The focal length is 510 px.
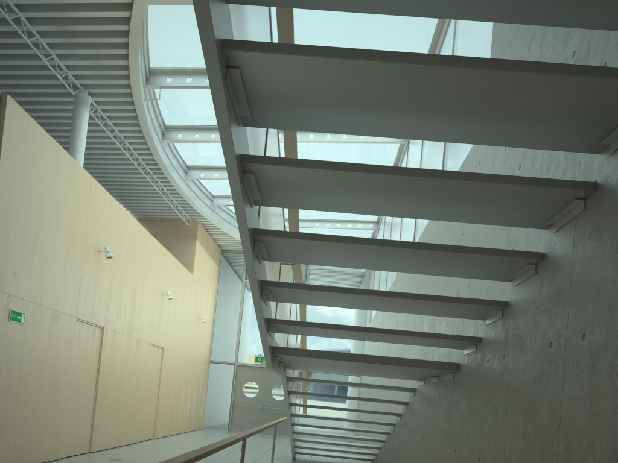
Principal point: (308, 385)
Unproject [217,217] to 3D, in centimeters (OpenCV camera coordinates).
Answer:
(-235, -429, 1318)

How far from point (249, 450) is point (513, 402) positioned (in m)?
8.47

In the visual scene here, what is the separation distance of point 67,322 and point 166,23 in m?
4.13

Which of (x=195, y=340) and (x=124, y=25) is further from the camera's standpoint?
(x=195, y=340)

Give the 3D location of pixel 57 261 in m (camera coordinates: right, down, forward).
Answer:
(-3.29, -1.61, 6.70)

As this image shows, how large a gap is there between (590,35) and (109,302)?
7.58 meters

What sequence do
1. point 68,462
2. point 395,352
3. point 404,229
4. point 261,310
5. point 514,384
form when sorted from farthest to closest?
point 404,229, point 395,352, point 68,462, point 261,310, point 514,384

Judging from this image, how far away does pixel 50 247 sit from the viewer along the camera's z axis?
21.4 ft

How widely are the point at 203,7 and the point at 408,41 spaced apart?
6576mm

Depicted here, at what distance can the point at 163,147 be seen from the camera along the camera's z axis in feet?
31.1

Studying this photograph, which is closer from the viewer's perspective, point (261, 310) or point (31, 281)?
point (261, 310)

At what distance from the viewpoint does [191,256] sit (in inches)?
520

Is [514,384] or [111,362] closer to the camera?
[514,384]

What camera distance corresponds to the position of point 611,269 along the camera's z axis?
1.99 m

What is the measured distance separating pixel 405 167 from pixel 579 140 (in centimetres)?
69

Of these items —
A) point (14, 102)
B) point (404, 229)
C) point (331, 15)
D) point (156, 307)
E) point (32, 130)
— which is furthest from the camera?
point (156, 307)

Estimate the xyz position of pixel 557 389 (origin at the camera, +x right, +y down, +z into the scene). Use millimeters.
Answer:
(1137, 20, 2348)

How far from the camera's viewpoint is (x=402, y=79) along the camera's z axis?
1.80 m

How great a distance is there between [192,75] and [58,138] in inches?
113

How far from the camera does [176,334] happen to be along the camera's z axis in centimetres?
1223

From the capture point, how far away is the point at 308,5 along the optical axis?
5.59ft

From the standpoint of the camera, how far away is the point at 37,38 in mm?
6221

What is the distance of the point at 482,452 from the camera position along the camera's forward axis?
3338 mm
